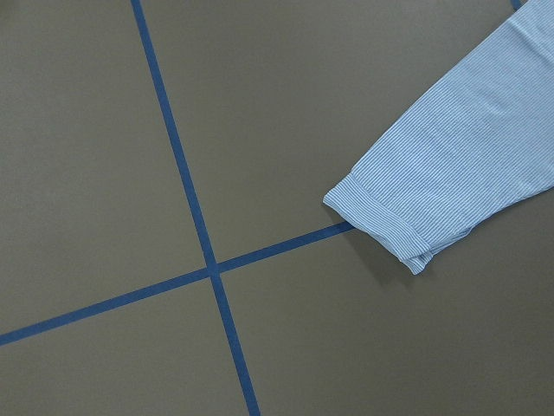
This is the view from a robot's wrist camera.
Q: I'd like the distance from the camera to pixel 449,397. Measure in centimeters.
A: ~36.5 centimeters
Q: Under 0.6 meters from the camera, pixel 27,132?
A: yes
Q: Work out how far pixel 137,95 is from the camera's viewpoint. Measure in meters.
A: ~0.431 meters
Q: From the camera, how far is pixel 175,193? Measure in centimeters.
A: ~40.9 centimeters
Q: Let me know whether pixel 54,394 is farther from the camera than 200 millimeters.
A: yes
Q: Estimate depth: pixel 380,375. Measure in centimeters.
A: ~37.1 centimeters
